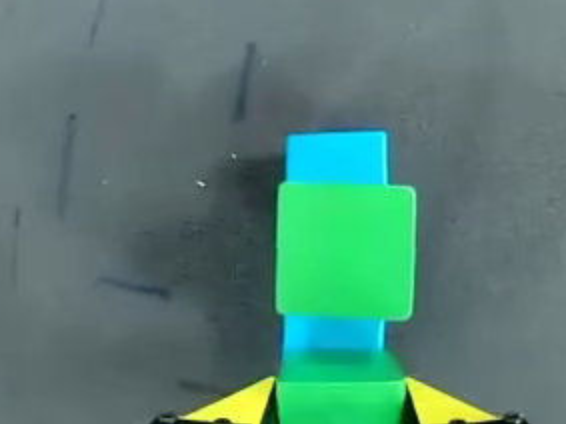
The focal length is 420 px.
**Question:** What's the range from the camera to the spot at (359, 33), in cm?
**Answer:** 15.0 centimeters

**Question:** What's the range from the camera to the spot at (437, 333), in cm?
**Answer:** 14.0 centimeters

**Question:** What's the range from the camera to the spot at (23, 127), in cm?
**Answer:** 18.4 centimeters

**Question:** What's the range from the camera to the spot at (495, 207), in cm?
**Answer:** 13.7 centimeters

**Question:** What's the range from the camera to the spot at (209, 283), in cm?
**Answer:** 15.9 centimeters

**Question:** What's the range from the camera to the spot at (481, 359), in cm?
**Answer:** 13.6 centimeters

